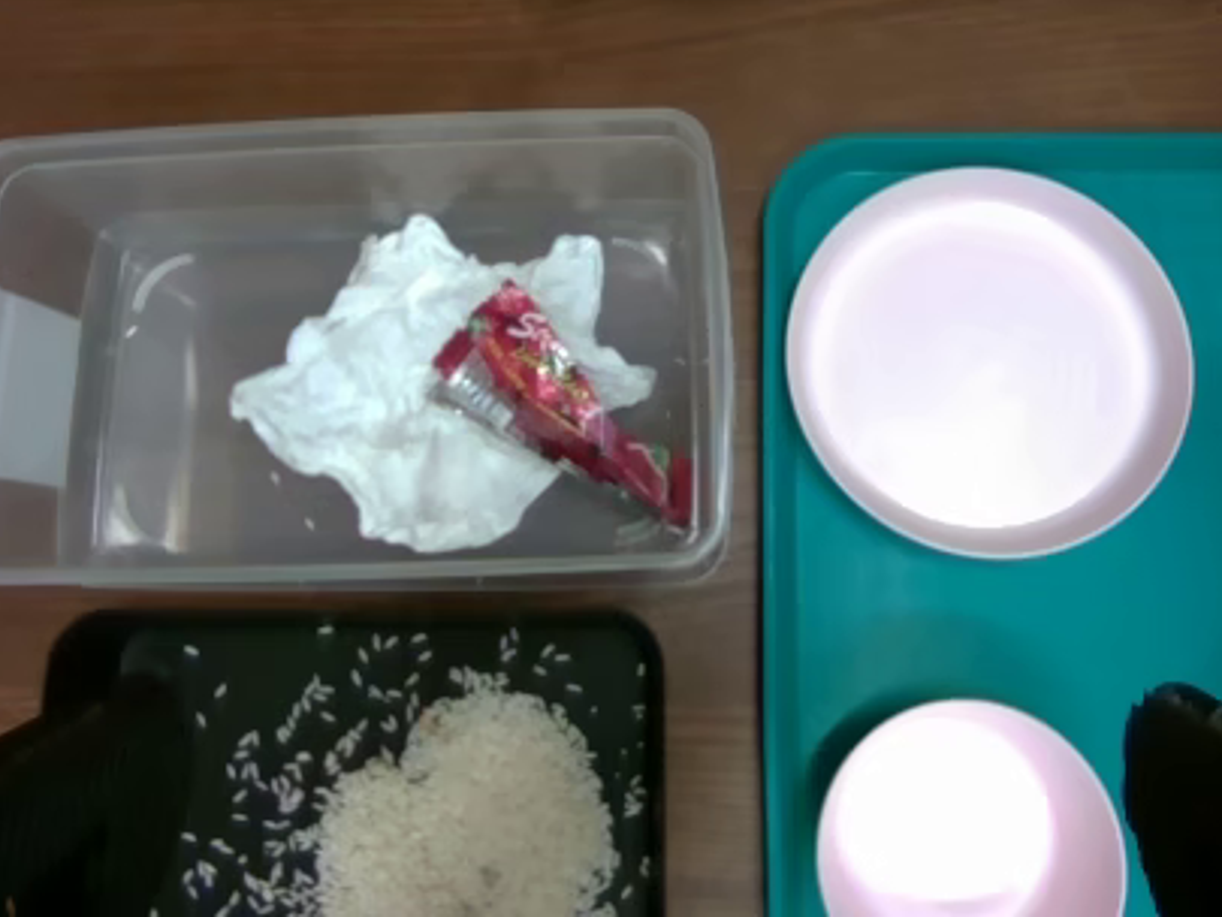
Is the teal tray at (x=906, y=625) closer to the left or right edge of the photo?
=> right
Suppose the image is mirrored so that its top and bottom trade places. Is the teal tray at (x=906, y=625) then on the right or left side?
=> right
